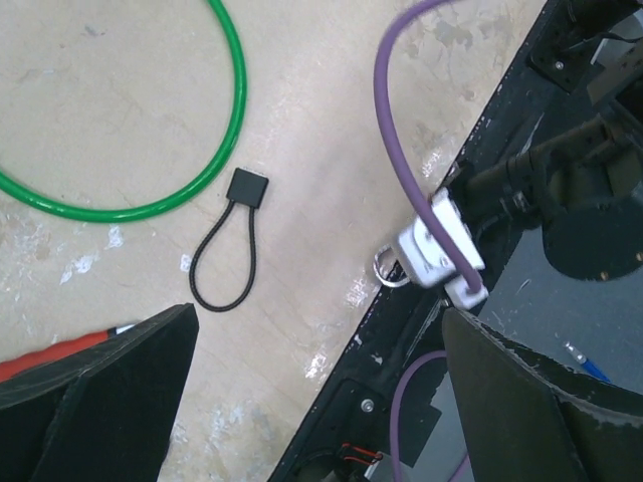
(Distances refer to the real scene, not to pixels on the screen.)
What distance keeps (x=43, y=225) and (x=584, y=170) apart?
437 mm

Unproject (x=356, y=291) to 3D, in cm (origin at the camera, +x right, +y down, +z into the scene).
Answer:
(3.7, 5.3, 45.1)

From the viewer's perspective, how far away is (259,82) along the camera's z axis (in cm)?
43.9

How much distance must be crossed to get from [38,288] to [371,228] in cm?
31.8

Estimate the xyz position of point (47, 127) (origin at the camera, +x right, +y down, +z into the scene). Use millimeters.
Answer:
(-249, -104, 402)

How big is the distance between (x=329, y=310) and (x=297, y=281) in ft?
0.145

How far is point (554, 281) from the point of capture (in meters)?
0.487

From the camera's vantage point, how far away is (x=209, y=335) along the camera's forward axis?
422 mm

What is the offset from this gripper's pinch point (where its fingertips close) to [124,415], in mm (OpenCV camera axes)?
(-44, 14, -50)

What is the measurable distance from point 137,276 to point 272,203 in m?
0.145

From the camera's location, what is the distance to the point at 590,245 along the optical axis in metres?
0.238

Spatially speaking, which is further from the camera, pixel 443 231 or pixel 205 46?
pixel 205 46

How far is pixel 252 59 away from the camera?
1.437 feet

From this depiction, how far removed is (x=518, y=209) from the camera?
310 millimetres

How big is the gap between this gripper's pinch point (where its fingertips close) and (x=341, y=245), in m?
0.303

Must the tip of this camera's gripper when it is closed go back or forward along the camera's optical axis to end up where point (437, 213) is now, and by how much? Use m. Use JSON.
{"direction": "forward", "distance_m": 0.152}

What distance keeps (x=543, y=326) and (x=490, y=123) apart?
241 millimetres

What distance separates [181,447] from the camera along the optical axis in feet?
1.359

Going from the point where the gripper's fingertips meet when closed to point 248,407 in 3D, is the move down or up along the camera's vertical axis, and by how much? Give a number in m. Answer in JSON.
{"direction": "down", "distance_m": 0.139}

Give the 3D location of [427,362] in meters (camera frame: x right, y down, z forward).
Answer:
(0.114, 0.130, 0.456)

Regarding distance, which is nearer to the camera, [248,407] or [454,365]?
[454,365]

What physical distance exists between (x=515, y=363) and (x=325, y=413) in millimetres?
377

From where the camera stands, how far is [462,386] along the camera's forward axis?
0.395ft

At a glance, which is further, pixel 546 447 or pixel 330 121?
pixel 330 121

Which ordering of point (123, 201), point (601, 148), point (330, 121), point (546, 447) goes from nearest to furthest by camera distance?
point (546, 447) → point (601, 148) → point (123, 201) → point (330, 121)

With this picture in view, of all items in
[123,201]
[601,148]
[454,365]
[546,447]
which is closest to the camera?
[546,447]

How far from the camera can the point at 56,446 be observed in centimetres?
7.6
